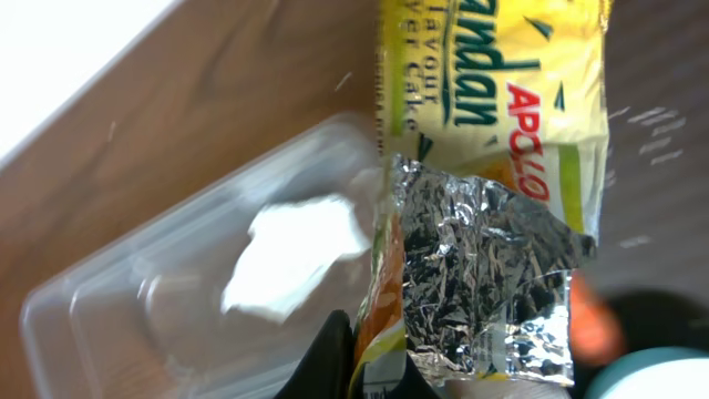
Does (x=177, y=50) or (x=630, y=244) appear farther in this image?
(x=177, y=50)

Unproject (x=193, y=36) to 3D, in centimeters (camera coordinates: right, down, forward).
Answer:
(-16.7, -16.7, 36.4)

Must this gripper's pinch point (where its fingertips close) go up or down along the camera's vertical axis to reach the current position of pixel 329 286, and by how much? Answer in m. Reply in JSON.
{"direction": "down", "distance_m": 0.041}

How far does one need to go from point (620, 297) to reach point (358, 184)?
0.673ft

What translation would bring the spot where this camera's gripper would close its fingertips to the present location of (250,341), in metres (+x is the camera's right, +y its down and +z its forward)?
(-0.098, 0.098, 0.238)

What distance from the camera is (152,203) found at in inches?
14.83

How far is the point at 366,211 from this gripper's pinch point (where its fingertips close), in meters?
0.208

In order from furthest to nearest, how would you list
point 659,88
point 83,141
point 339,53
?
point 83,141 > point 339,53 > point 659,88

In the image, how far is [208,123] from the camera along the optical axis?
0.356 meters

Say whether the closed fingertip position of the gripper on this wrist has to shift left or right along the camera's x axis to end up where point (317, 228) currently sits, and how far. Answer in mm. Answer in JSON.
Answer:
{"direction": "left", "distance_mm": 31}

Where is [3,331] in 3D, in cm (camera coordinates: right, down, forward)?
(-44.3, 16.6, 44.8)

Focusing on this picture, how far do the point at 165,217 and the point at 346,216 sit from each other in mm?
201

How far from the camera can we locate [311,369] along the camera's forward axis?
0.204 feet

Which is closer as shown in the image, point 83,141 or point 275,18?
point 275,18

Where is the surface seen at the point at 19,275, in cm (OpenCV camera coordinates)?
(-41.8, 9.4, 44.1)

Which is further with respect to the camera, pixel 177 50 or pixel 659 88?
pixel 177 50

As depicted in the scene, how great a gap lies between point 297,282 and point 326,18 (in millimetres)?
230

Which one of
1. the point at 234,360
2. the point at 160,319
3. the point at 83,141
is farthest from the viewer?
the point at 83,141

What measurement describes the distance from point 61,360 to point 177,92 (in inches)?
10.30

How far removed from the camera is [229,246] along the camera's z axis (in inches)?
13.40

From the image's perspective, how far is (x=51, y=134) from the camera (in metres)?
0.427

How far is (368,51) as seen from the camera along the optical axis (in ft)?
1.006

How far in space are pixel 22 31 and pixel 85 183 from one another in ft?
0.520

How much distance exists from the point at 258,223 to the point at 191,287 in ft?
0.393

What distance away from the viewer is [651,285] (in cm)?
23.8

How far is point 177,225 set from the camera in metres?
0.361

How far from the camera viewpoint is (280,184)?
31.9 centimetres
